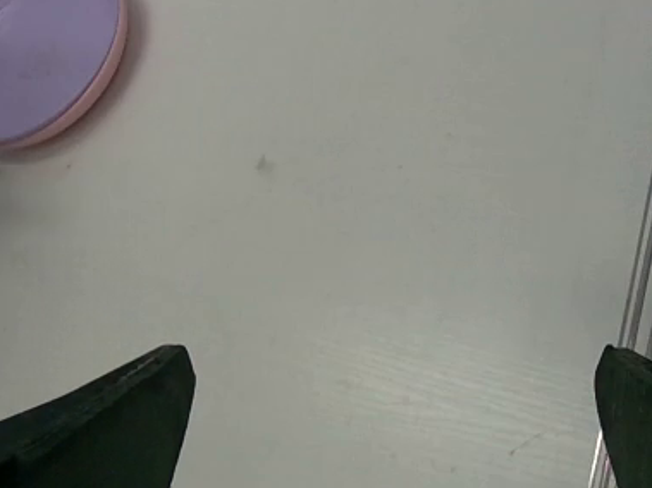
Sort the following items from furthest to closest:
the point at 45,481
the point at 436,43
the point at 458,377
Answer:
the point at 436,43 > the point at 458,377 > the point at 45,481

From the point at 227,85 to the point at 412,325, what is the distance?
260mm

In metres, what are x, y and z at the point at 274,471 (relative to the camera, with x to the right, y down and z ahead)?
(-0.032, 0.143, 0.425)

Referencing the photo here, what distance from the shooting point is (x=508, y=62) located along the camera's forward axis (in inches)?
18.09

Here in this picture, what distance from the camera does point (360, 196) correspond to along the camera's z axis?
1.543 feet

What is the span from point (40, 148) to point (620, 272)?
1.621ft

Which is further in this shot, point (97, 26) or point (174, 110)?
point (97, 26)

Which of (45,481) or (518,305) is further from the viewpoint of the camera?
(518,305)

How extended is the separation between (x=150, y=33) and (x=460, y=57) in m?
0.291

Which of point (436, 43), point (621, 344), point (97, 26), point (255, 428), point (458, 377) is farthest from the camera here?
point (97, 26)

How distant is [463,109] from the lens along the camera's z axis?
461 millimetres

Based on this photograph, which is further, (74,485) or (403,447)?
(403,447)

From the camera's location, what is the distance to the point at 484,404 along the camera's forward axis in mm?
385

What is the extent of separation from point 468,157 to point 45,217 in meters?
0.359

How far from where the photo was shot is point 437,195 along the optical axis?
0.446m

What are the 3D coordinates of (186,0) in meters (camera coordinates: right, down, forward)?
(-0.121, -0.214, 0.614)

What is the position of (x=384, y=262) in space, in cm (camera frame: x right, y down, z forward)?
(3.9, 1.2, 44.5)

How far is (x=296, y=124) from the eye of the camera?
1.690 feet

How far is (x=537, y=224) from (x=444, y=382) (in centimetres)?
11.3

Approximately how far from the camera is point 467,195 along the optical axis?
0.437 meters

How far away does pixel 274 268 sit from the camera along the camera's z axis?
0.478 metres

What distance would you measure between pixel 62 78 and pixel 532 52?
1.352 ft

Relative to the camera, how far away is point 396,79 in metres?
0.493
